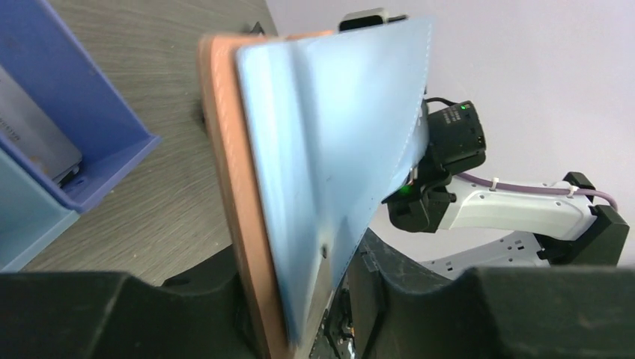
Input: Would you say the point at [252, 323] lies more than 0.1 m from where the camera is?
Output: No.
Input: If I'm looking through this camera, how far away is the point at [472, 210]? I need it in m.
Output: 0.38 m.
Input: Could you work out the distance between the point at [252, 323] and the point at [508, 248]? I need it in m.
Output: 0.50 m.
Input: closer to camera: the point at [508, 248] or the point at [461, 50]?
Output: The point at [508, 248].
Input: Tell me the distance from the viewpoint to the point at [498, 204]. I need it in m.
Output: 0.38 m.
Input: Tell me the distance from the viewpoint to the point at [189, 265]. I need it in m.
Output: 0.30 m.
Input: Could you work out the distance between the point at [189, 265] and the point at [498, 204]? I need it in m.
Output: 0.35 m.
